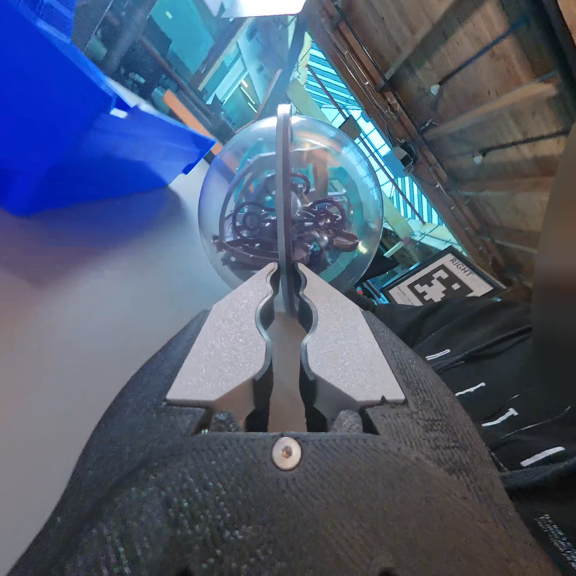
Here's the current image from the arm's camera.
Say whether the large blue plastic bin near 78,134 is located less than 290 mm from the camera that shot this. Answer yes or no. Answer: Yes.
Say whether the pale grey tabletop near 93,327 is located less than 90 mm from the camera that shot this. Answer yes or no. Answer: No.
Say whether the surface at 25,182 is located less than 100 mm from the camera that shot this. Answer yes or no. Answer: No.
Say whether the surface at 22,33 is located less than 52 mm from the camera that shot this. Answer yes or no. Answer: No.
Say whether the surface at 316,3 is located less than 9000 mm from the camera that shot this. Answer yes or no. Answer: Yes.
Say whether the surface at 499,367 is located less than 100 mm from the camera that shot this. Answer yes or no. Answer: No.
